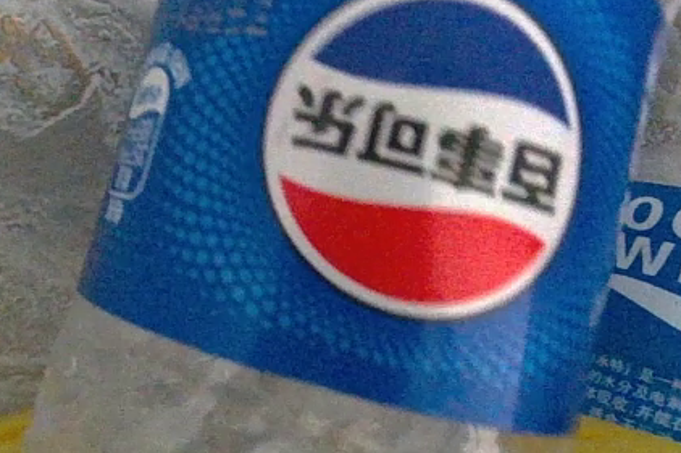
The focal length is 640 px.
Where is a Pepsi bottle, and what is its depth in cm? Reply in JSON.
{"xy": [321, 350], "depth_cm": 5.6}
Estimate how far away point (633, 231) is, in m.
0.10
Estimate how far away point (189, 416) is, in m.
0.06
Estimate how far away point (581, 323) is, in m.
0.06
